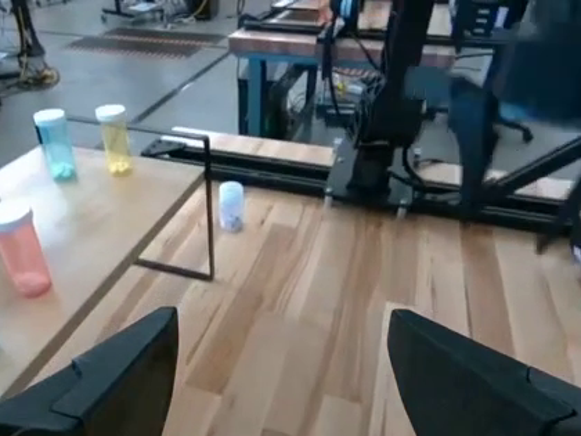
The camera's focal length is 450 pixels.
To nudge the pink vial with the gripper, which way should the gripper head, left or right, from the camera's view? left
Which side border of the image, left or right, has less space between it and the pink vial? left
